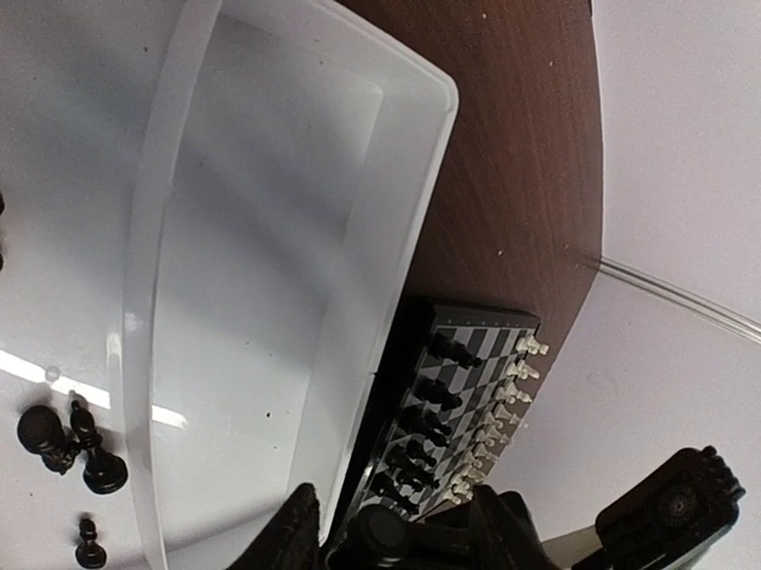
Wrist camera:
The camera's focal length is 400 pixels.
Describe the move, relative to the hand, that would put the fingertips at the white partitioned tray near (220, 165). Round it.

6 centimeters left, 8 centimeters up, 7 centimeters forward.

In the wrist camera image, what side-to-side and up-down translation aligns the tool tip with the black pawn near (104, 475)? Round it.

11 centimeters left, 2 centimeters down.

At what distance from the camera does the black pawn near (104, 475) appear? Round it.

11 centimeters.

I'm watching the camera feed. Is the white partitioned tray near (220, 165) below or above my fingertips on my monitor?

Above.

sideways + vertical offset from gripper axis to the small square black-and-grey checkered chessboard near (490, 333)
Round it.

9 centimeters right, 9 centimeters down.

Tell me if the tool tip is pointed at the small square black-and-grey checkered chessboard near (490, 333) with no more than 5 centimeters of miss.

No.

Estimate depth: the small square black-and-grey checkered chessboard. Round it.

35 centimeters.

